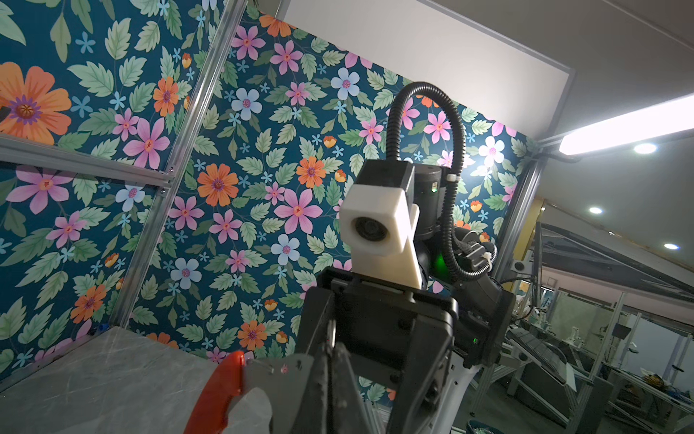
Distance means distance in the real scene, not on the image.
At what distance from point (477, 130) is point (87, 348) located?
1169 millimetres

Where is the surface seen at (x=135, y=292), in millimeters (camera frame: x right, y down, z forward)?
(-562, 194, 695)

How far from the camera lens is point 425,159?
2.488ft

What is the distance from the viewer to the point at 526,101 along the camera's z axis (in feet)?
2.583

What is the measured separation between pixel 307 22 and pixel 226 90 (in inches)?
12.77

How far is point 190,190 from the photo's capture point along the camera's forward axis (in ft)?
2.348

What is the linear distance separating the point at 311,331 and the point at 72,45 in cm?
53.8

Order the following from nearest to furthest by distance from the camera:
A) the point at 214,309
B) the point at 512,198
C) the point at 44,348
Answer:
the point at 44,348
the point at 214,309
the point at 512,198

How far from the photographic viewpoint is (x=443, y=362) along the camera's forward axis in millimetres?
139

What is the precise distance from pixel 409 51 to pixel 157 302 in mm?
1051

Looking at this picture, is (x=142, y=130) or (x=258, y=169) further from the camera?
(x=258, y=169)

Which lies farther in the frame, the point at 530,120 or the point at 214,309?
the point at 530,120

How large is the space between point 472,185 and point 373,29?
1.827 ft

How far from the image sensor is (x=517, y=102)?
786 millimetres

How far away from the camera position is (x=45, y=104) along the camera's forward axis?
364 mm

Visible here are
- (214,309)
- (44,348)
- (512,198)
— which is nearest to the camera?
(44,348)

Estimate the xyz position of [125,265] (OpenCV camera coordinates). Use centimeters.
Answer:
(-56.3, 11.5, 66.0)

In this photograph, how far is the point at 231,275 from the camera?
28.84 inches

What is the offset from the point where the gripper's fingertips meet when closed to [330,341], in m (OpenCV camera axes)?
(-0.001, 0.026, 0.070)

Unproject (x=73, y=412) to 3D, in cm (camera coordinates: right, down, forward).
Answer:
(-45.8, 31.8, 42.7)

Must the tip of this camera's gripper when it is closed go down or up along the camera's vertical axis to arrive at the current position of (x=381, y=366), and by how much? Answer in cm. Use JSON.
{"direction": "down", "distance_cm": 4.7}

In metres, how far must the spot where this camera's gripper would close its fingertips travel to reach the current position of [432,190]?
0.170

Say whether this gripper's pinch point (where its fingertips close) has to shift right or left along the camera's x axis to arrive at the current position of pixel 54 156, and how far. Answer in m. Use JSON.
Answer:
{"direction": "left", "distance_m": 0.428}

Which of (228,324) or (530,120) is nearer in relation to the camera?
(228,324)

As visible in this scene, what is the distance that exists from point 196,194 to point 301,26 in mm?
582

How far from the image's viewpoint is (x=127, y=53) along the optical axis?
1.489ft

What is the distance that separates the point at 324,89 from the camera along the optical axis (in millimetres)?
732
